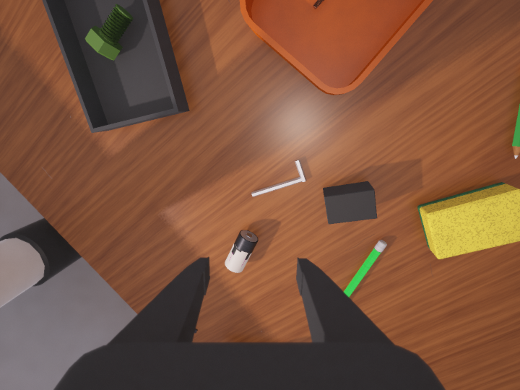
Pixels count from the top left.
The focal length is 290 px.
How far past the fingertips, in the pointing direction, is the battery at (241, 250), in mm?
Only counting the approach direction, the battery at (241, 250) is forward of the fingertip plane by 178 millimetres.
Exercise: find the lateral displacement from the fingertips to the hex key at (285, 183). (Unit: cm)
In the left-right direction, the hex key at (285, 183) is displaced from the claw by 3.7 centimetres right.
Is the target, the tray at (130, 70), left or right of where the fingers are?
With respect to the fingers, the tray at (130, 70) is located on the left.
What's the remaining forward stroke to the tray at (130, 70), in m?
For the fingertips to be even with the tray at (130, 70), the arm must advance 0.218 metres.
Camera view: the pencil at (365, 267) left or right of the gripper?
With respect to the fingers, the pencil at (365, 267) is located on the right.
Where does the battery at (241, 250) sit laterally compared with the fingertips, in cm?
The lateral shift required before the jaws line up with the battery at (241, 250) is 1.6 centimetres left.
